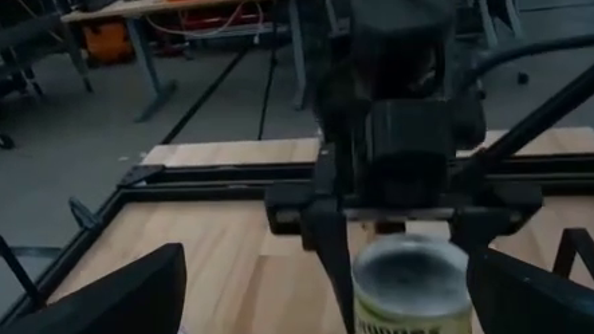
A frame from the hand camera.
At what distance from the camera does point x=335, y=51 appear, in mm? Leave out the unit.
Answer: 336
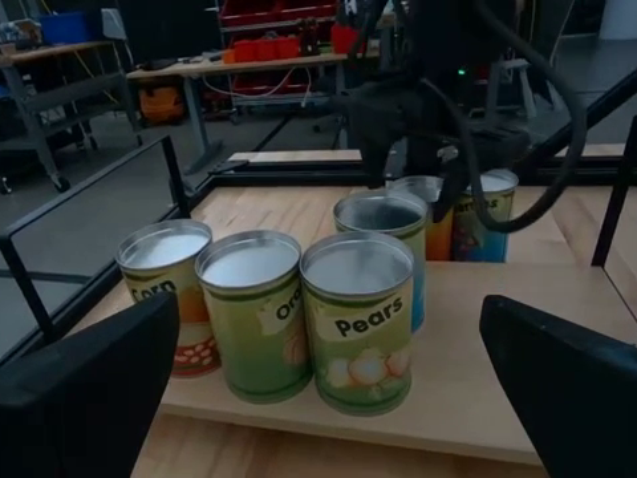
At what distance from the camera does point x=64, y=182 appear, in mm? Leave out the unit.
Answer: 3275
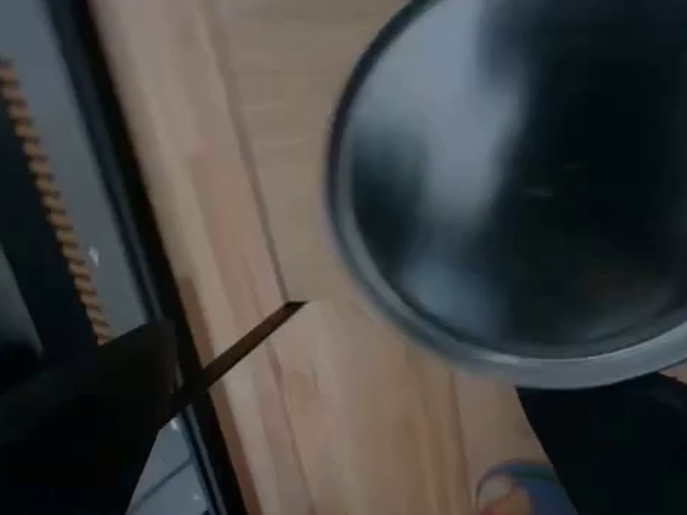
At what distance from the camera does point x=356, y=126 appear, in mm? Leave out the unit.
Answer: 77
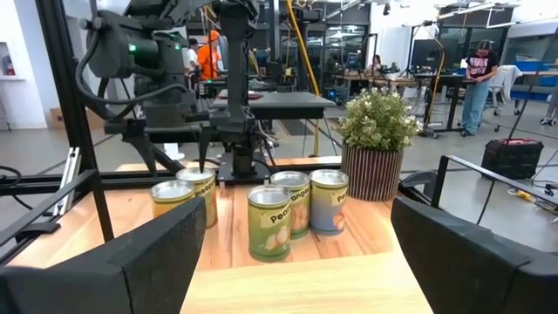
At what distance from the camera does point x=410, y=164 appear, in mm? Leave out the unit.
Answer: 2786
